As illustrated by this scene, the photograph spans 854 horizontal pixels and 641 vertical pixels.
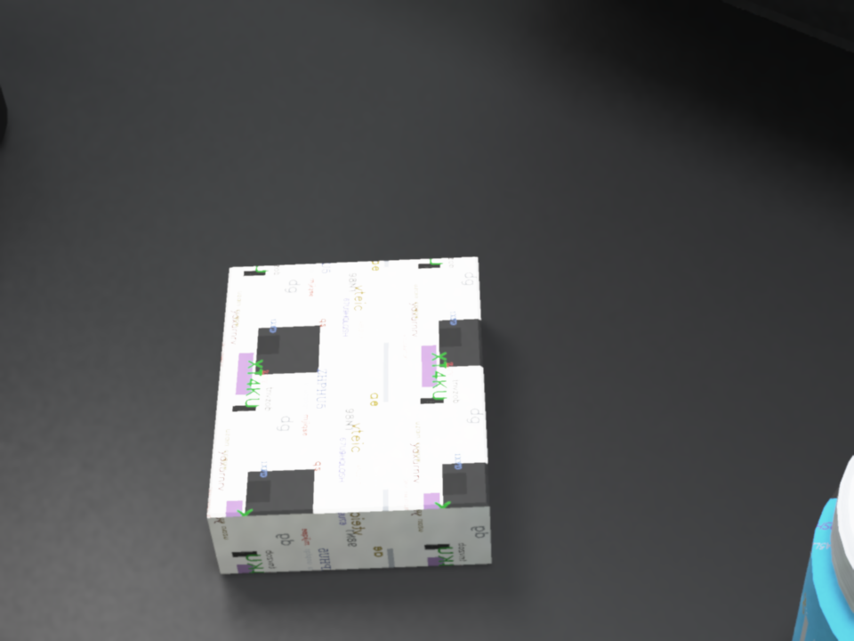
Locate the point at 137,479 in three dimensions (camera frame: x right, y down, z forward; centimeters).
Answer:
(-8.3, 4.5, 48.2)

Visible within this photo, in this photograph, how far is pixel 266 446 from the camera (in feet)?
1.486

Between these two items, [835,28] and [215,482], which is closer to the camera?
[215,482]

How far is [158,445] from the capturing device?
0.490 meters

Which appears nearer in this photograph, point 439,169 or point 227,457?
point 227,457

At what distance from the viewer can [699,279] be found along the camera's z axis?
0.525m

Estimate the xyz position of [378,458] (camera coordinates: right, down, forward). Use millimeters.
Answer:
(-13, 37, 449)

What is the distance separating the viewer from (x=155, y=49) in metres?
0.616

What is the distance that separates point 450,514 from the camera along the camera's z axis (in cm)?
43.9

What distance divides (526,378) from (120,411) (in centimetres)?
12.1

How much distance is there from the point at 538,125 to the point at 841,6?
0.108m

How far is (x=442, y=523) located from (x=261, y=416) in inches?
2.32

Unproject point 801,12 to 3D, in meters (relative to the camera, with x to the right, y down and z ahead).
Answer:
(0.131, -0.107, 0.590)

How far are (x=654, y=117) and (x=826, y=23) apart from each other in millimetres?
70

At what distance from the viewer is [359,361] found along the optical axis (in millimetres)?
472

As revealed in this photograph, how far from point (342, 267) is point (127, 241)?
8.9 cm

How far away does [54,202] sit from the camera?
0.563 meters

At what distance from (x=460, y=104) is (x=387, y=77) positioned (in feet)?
0.099

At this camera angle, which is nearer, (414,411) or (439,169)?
(414,411)

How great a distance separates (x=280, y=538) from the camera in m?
0.446

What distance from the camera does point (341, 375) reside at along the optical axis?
469 millimetres
